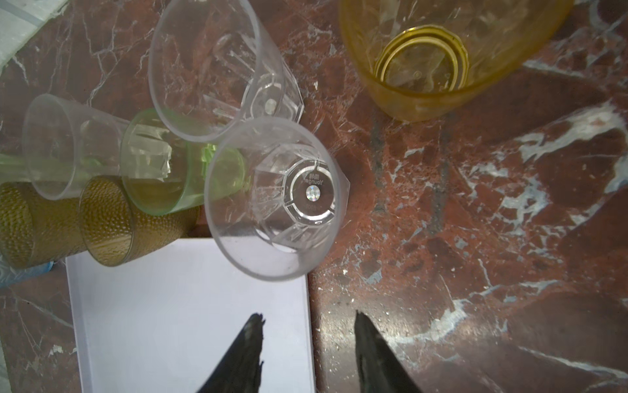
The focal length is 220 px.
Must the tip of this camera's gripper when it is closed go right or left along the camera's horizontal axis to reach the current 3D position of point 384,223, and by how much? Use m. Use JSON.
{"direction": "right", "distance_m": 0.065}

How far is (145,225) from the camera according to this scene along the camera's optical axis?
0.183m

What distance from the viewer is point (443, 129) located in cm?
16.7

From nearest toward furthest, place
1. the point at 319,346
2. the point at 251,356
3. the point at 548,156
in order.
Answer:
the point at 251,356
the point at 548,156
the point at 319,346

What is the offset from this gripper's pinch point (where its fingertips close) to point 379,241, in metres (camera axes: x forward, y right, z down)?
(0.093, 0.062, -0.016)

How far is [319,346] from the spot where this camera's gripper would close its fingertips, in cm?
14.5

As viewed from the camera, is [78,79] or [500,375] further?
[78,79]

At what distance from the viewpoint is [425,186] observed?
0.174m

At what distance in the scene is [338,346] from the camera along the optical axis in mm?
207

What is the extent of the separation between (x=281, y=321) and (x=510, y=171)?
0.225m

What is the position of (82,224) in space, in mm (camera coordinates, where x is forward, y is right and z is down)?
(200, -203, 22)

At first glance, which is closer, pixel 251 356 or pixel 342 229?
pixel 251 356

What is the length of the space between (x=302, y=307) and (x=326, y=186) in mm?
110

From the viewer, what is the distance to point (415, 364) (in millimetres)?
185

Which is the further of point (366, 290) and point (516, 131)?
point (366, 290)

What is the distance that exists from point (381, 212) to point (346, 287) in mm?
71

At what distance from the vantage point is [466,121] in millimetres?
162

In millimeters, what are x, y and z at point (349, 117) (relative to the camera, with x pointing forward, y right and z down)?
(190, 37, -65)

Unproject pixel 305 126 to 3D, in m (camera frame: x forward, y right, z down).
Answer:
(0.204, 0.000, -0.061)

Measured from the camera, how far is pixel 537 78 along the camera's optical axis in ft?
0.483

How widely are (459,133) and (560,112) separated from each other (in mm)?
57

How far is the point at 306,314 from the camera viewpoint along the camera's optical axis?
201 mm

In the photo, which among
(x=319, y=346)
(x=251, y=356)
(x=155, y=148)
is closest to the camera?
(x=251, y=356)

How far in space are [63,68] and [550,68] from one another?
1.827 ft

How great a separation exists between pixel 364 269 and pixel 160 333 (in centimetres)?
27.9

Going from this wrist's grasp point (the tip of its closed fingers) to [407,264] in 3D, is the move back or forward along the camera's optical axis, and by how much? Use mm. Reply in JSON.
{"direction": "forward", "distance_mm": 87}

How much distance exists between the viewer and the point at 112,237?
206mm
